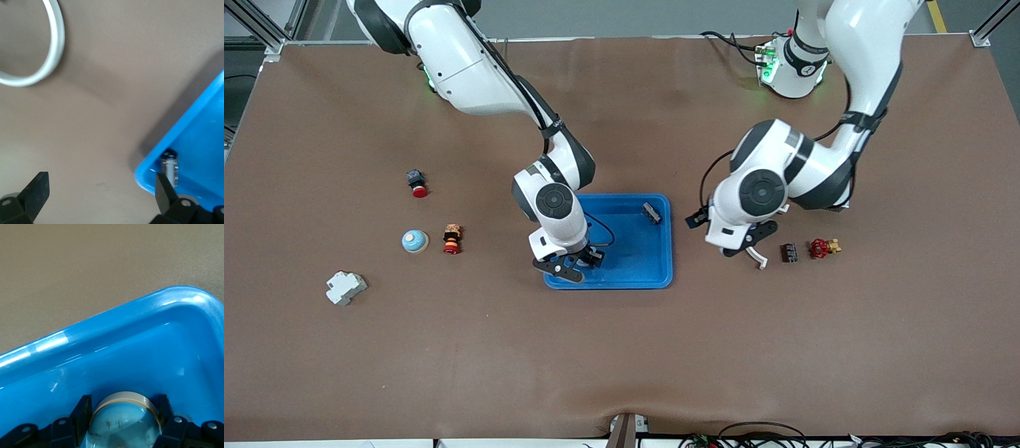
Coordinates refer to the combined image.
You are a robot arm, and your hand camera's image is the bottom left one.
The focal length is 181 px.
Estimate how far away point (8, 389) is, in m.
0.165
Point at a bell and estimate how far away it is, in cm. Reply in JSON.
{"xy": [123, 422], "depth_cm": 12.6}
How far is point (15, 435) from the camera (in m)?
0.099
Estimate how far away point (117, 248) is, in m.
0.155
